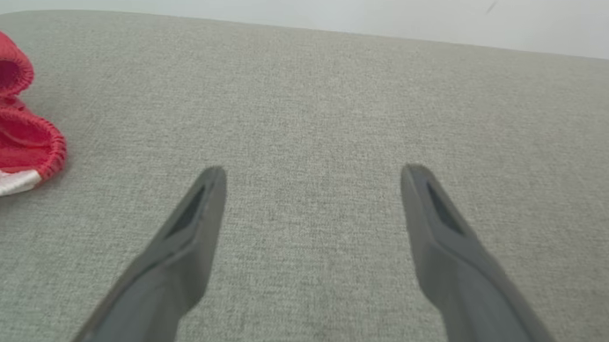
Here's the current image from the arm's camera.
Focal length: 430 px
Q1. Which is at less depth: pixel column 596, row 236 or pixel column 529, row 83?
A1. Pixel column 596, row 236

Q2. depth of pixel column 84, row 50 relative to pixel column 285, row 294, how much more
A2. 6.1 inches

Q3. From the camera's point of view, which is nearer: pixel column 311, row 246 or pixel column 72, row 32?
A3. Pixel column 311, row 246

